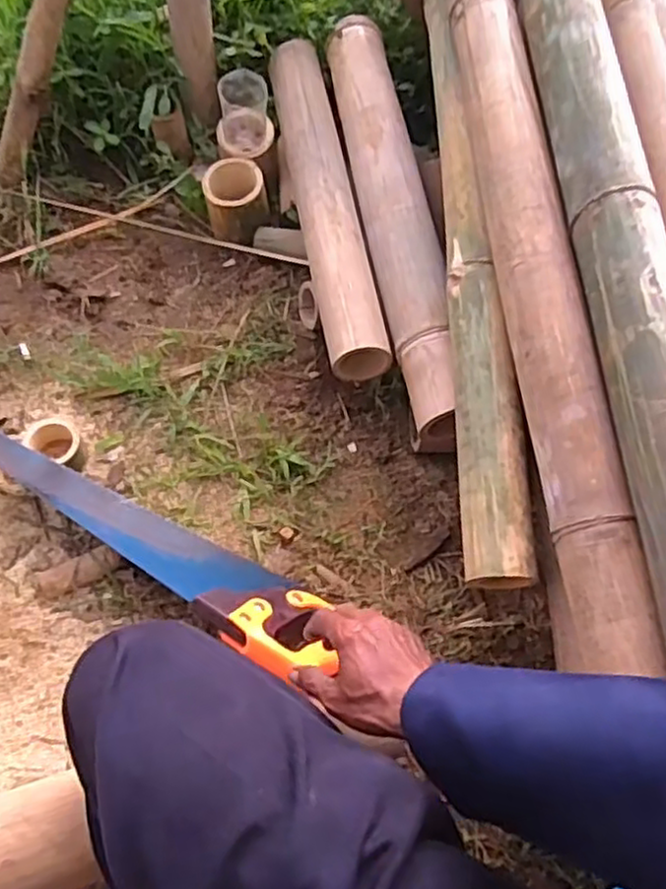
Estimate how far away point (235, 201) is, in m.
0.926
